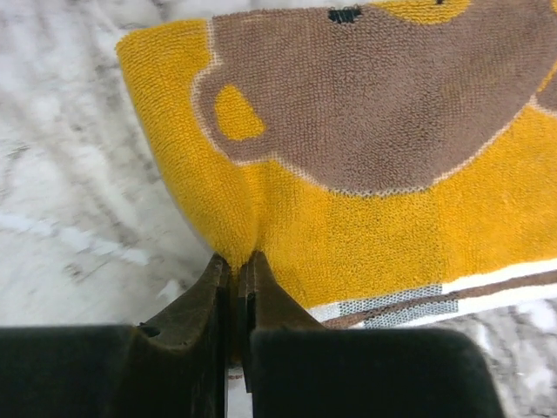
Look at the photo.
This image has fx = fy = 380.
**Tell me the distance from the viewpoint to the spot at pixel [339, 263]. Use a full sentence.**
From the viewpoint of this photo, the spot at pixel [339, 263] is 6.1 in away.

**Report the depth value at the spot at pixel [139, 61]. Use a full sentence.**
The camera depth at the spot at pixel [139, 61] is 5.1 in.

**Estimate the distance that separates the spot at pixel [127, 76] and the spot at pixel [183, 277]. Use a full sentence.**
Going straight from the spot at pixel [127, 76] to the spot at pixel [183, 277] covers 3.1 in.

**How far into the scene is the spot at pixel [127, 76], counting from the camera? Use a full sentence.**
The z-distance from the camera to the spot at pixel [127, 76] is 5.1 in.

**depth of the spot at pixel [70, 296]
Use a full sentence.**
The range from the camera to the spot at pixel [70, 296] is 5.6 in.

